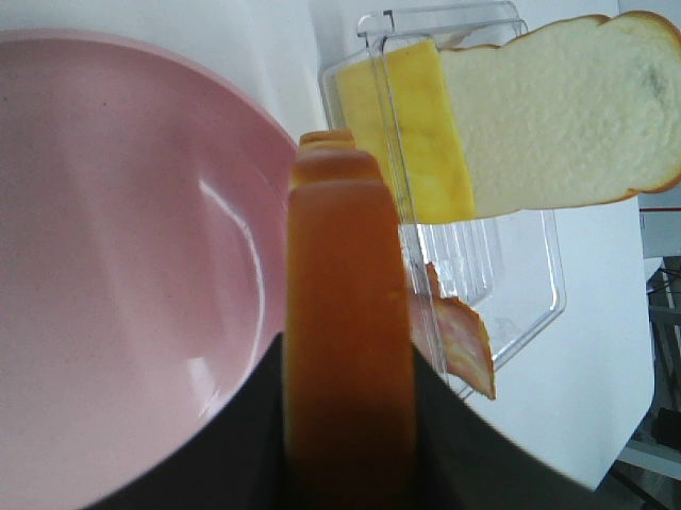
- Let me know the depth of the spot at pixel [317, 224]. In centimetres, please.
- 7.9 centimetres
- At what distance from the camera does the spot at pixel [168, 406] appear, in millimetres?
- 215 millimetres
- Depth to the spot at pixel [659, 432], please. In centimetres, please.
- 222.6 centimetres
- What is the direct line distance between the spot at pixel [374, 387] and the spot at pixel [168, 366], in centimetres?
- 16.4 centimetres
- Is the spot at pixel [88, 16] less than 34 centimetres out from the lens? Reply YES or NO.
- YES
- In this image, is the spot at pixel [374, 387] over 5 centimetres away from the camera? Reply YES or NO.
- YES
